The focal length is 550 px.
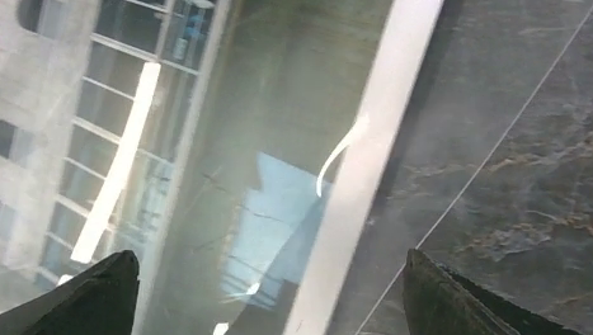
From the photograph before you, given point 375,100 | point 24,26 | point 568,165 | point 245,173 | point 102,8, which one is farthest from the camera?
point 24,26

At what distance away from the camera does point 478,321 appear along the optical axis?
0.095 meters

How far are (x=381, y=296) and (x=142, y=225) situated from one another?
100mm

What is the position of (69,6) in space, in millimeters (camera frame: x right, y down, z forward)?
(-97, -68, 233)

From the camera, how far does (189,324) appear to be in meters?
0.208

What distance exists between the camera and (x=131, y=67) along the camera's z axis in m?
0.217

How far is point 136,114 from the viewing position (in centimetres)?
21.7

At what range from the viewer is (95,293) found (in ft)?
0.370

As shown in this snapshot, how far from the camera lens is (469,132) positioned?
16.3 centimetres

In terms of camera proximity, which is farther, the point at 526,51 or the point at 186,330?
the point at 186,330

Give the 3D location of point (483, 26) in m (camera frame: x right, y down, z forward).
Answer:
(0.053, -0.040, 0.162)

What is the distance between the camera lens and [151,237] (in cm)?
21.5

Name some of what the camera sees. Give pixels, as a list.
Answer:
- clear sheet (276, 135)

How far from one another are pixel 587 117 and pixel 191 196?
13.2 cm

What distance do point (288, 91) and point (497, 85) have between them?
65 millimetres

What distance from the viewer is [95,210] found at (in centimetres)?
22.8

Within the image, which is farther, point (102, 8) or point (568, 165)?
point (102, 8)

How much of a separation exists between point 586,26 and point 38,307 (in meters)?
0.149
